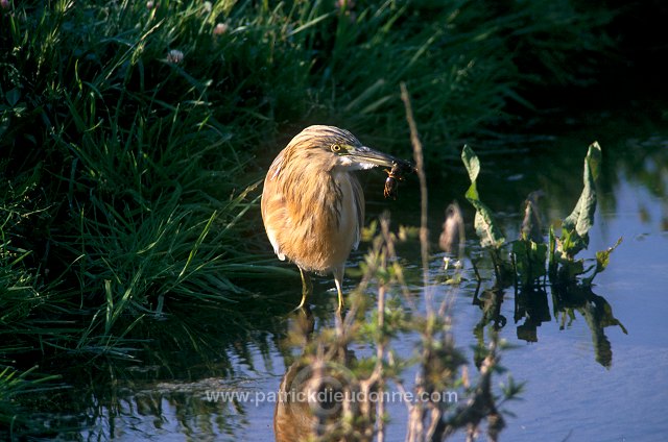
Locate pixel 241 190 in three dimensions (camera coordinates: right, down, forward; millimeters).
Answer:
(-560, -187, 13602)

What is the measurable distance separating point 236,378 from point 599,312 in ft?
7.70

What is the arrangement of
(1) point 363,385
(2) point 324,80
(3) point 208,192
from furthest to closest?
(2) point 324,80
(3) point 208,192
(1) point 363,385

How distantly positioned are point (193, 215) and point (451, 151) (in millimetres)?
5309

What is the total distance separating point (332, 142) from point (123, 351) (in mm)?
1523

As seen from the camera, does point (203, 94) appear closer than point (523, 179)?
Yes

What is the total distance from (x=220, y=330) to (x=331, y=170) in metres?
0.98

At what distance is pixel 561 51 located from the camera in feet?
71.2

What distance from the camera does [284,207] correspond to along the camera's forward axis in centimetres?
1199

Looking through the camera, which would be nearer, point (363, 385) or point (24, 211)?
point (363, 385)

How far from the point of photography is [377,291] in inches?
479

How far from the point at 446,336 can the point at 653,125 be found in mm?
13079

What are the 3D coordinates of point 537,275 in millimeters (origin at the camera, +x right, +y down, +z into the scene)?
(1083, 292, 11969)

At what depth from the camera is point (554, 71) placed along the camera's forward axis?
21312mm

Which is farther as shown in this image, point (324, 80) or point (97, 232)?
point (324, 80)

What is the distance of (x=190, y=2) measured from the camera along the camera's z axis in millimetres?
15016

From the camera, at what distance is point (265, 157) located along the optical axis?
14.8 metres

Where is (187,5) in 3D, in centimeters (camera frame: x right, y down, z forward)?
(-99, -146, 1522)

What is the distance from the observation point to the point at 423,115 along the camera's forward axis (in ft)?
56.7

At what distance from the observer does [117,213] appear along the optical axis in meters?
12.0

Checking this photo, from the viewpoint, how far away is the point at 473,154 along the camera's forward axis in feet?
39.1

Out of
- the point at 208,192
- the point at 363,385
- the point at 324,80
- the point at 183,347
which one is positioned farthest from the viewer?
the point at 324,80

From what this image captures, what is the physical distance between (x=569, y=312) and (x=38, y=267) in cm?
274
